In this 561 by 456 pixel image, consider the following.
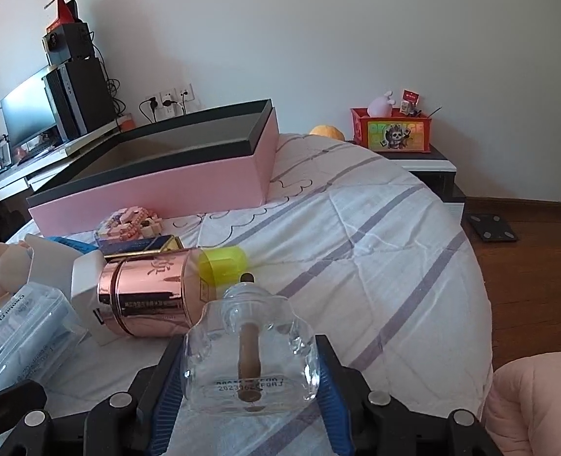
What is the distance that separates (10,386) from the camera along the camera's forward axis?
82 millimetres

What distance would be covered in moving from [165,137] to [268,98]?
1006mm

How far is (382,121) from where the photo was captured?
3.808 ft

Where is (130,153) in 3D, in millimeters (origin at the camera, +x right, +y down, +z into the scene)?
(-258, -138, 473)

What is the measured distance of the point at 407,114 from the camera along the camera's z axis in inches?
47.84

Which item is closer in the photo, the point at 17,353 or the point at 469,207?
the point at 17,353

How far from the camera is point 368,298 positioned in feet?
0.498

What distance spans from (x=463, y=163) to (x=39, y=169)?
6.830 feet

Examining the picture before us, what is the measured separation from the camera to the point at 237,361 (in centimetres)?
9.5

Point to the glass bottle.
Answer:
[251,353]

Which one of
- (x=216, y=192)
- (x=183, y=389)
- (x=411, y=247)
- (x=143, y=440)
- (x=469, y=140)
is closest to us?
(x=143, y=440)

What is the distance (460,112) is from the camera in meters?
1.271

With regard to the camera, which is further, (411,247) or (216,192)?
(216,192)

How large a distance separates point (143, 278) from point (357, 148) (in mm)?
305

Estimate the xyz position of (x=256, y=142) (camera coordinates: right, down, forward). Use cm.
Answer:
(-2.0, -7.6, 25.9)

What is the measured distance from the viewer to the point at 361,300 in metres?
0.152

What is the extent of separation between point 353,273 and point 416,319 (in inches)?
1.86

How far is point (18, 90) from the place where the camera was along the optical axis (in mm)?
1109
